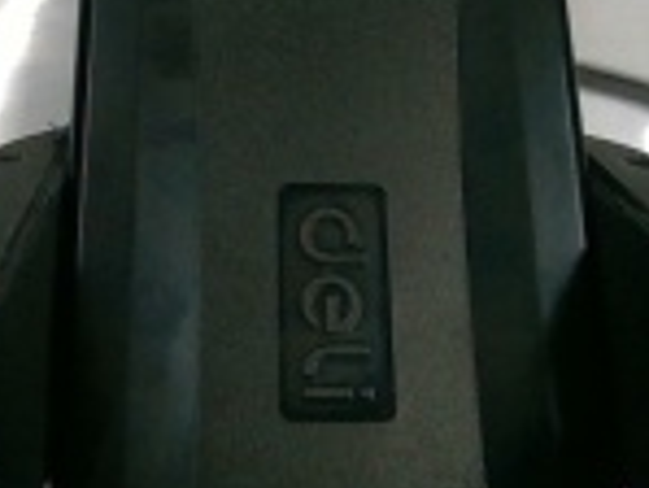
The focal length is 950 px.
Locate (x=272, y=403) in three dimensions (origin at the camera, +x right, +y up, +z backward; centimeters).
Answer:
(-0.4, -1.2, -7.4)

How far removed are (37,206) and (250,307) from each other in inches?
0.76

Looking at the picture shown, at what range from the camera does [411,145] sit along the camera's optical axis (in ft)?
0.26

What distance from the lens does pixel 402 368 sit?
0.08 meters

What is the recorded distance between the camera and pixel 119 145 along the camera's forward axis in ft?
0.25

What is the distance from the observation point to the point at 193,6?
0.265 ft

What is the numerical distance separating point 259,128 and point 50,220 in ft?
0.06

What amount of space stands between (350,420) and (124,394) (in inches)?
0.69

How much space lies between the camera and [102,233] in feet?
0.25

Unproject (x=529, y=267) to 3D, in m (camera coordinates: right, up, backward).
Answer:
(0.016, -0.002, -0.079)

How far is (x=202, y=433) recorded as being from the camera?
0.07 meters

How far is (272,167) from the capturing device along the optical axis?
0.08 metres

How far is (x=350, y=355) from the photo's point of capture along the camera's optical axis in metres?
0.08

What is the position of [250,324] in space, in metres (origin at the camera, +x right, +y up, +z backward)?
(-0.006, -0.006, -0.075)

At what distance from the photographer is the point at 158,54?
7.9 centimetres
